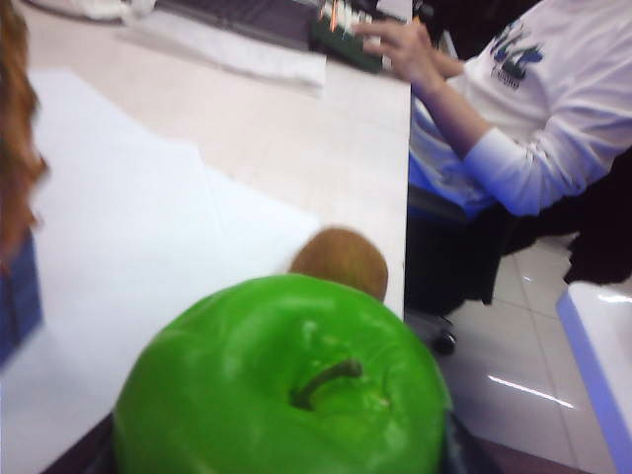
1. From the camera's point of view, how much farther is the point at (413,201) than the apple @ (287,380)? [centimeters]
61.5 centimeters
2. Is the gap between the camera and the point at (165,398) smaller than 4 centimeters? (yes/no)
No
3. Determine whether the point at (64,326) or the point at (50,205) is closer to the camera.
The point at (64,326)
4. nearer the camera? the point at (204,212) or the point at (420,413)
The point at (420,413)
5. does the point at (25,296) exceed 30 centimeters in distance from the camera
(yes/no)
No
